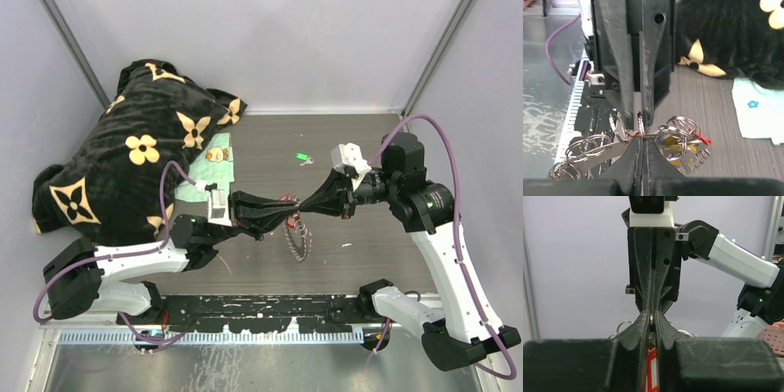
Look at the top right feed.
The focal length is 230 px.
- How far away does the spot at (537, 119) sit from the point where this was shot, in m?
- Roughly 0.571 m
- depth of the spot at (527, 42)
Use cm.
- Roughly 73.4 cm
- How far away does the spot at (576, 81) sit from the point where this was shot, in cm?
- Roughly 64.4 cm
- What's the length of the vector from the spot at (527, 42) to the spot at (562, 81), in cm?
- Roughly 22.3 cm
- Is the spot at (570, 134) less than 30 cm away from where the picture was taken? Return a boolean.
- False
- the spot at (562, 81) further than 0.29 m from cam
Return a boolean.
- True
